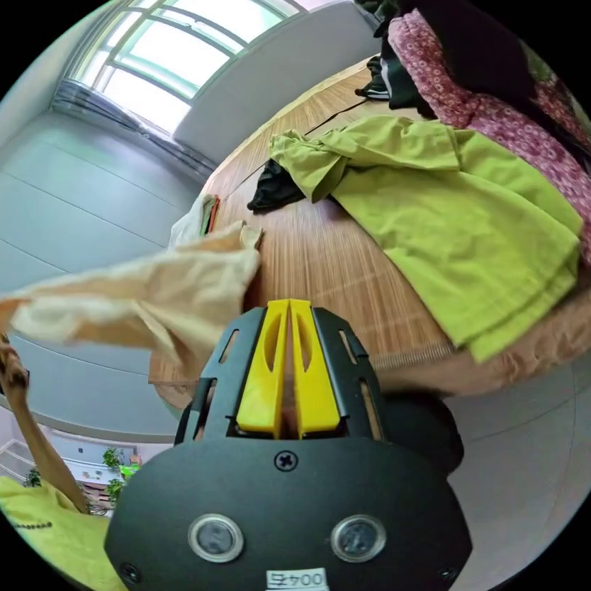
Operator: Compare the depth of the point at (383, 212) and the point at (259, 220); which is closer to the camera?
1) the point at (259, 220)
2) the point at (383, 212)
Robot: 2) the point at (383, 212)
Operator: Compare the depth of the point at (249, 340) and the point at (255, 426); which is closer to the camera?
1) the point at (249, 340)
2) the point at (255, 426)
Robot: 2) the point at (255, 426)
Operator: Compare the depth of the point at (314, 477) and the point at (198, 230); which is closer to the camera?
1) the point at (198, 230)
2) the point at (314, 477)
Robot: 2) the point at (314, 477)
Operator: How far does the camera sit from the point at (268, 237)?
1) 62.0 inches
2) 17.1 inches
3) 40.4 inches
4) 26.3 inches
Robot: 2) 17.1 inches
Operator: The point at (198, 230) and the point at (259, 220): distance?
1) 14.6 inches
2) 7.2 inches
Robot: 1) 14.6 inches
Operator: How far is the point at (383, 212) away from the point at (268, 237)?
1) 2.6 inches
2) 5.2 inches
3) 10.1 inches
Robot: 3) 10.1 inches
